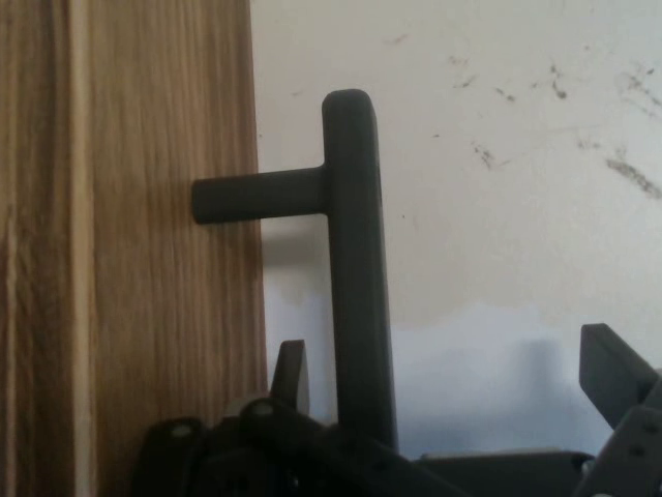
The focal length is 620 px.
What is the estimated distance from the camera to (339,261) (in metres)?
0.169

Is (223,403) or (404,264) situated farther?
(404,264)

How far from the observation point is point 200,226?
190mm

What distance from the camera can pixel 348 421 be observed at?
0.162 meters

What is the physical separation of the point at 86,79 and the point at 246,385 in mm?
120

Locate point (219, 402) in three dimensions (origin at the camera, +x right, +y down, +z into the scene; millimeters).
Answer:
(-35, 48, 194)

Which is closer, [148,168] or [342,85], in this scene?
[148,168]

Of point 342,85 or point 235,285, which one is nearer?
point 235,285

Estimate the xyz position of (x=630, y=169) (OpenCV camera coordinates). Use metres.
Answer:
(0.106, -0.028, 0.223)

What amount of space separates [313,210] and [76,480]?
9.1 cm

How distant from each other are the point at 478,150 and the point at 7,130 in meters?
0.164

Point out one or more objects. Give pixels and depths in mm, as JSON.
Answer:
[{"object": "handle", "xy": [358, 312], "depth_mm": 164}]

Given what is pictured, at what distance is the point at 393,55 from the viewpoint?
246 mm

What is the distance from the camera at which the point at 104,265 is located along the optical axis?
0.138 meters

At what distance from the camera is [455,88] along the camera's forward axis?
0.785ft

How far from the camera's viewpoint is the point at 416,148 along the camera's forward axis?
0.240 m

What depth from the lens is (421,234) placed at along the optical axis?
0.775 ft

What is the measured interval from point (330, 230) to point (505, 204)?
87 millimetres
